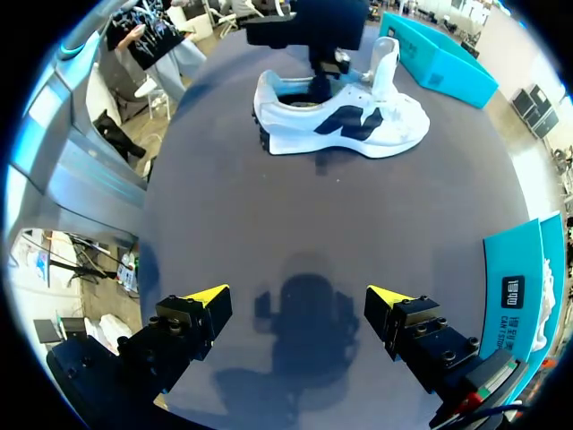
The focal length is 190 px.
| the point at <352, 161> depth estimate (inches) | 10.7 |
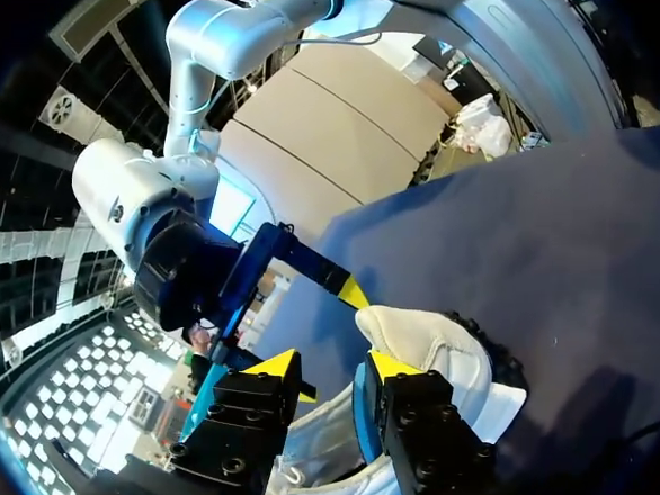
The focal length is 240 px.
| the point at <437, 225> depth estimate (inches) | 12.5 |
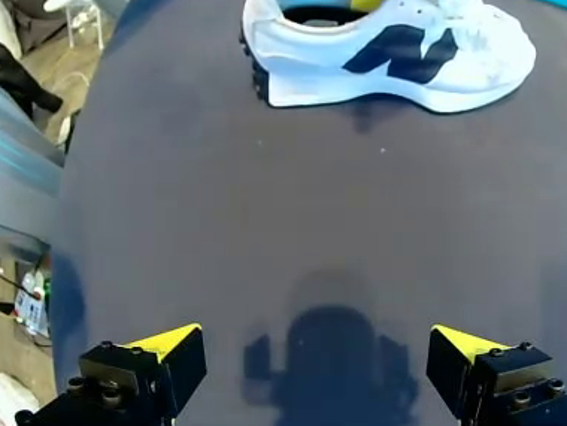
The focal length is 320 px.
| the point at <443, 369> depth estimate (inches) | 3.5 |
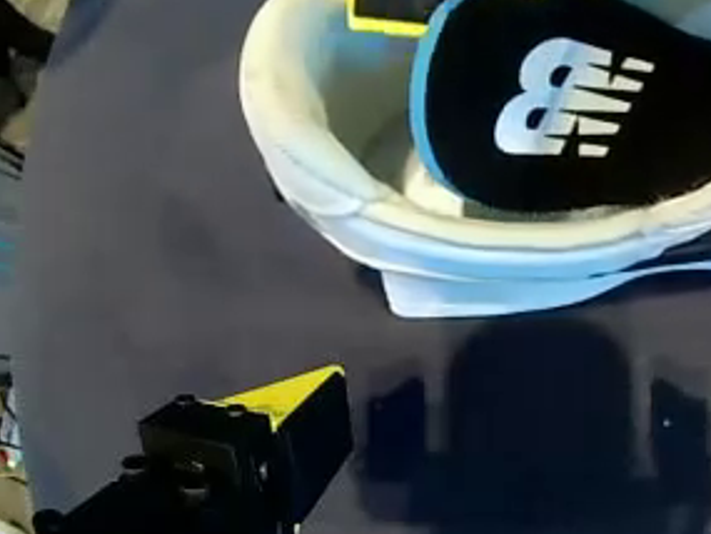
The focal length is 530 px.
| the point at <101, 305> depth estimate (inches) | 10.1 |
